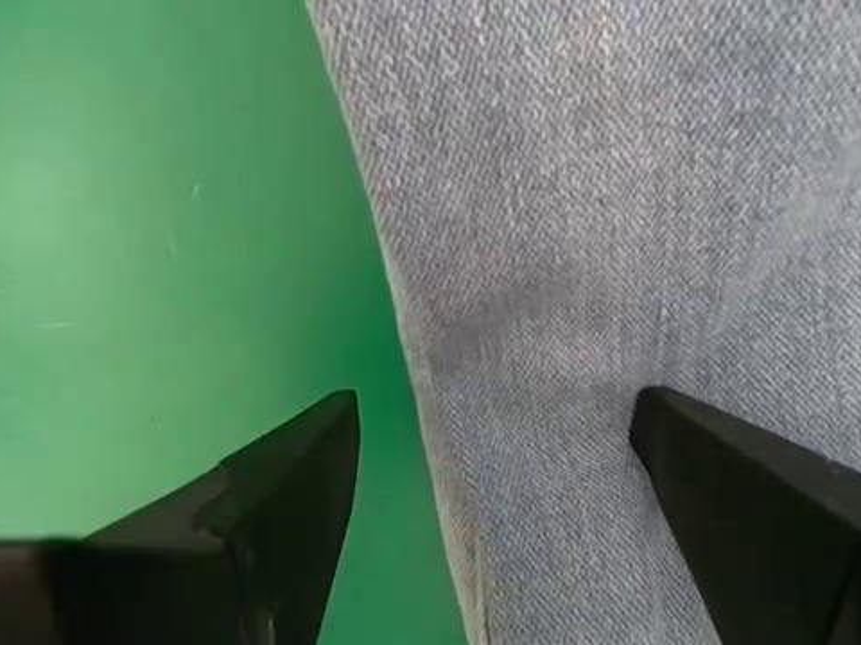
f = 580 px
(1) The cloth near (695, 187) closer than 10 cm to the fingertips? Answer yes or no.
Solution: Yes.
